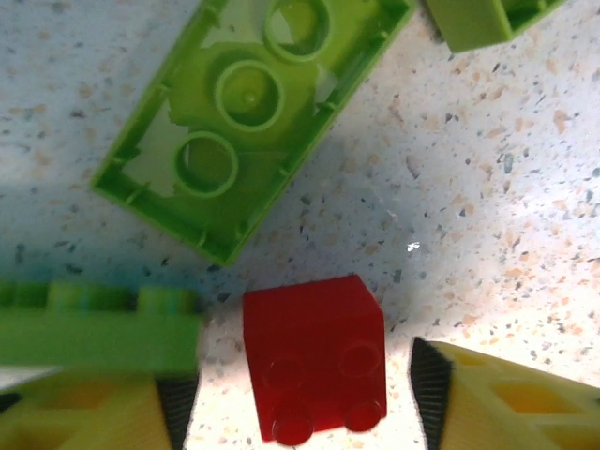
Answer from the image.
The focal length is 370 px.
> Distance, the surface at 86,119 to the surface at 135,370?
53 mm
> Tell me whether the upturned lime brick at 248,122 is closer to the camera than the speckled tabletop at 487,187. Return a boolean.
True
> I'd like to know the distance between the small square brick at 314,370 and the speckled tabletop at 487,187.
65 mm
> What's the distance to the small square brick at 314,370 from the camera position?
81 mm
